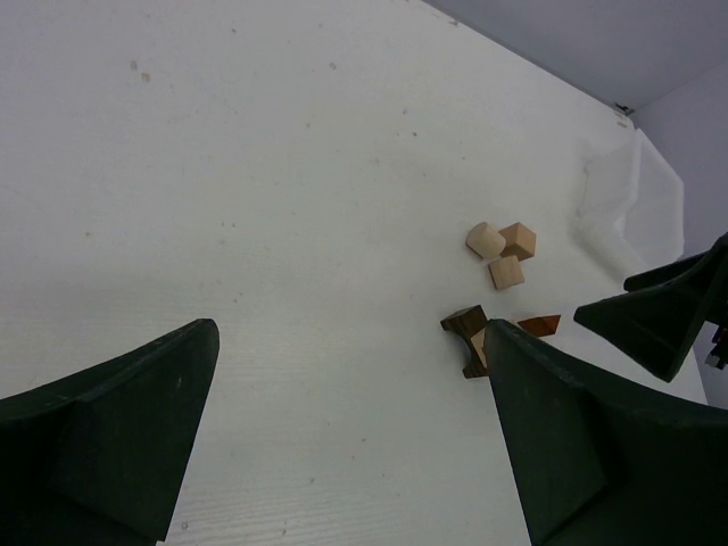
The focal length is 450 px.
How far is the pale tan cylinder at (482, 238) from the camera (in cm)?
46.2
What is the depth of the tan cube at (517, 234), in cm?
49.1
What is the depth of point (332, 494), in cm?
31.7
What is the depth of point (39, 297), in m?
0.256
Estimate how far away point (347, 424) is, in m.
0.338
